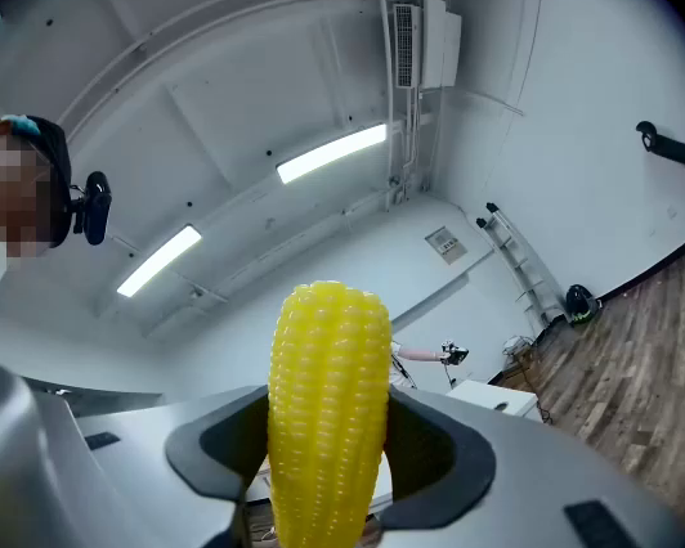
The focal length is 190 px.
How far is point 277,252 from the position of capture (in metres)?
2.807

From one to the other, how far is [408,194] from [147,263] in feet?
12.811

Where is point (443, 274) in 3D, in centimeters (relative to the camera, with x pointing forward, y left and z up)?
(266.9, -145.9, 0.5)

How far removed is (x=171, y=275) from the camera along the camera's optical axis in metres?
2.192

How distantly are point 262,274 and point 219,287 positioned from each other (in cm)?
69.0

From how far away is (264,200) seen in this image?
2.311 m

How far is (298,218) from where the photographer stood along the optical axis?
279.7 centimetres

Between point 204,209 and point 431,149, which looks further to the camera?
point 431,149

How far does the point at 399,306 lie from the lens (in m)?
2.542

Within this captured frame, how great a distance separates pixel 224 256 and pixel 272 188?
124.4 centimetres

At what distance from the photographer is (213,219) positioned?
196.8 centimetres

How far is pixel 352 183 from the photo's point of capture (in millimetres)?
2858

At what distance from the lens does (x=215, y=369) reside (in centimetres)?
238.8

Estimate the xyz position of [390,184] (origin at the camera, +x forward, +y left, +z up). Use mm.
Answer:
(2631, -689, 1268)

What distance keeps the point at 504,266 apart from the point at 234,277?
4114 millimetres

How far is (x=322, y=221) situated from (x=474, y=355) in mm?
2753

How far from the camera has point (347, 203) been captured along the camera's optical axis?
9.226 ft

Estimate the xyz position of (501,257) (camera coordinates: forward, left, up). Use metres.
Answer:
(2.642, -2.507, 0.290)

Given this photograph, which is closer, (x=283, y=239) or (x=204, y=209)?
(x=204, y=209)

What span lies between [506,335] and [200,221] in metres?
4.176
